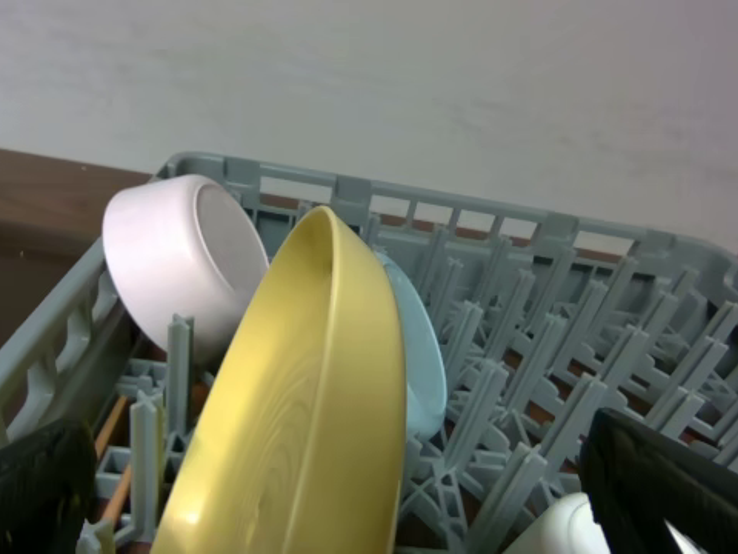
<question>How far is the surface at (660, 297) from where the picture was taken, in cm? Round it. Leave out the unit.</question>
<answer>43</answer>
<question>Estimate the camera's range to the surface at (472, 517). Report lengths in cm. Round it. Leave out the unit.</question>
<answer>28</answer>
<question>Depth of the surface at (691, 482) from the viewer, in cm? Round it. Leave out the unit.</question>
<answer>7</answer>
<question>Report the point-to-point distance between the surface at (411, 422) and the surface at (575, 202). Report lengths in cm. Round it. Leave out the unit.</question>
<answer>50</answer>
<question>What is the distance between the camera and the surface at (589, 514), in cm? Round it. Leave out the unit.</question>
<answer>9</answer>
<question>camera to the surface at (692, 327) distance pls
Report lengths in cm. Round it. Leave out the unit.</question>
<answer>48</answer>
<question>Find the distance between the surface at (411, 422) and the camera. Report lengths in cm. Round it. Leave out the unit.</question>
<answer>23</answer>
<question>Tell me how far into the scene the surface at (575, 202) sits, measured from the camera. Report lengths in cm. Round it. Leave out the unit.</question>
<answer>64</answer>
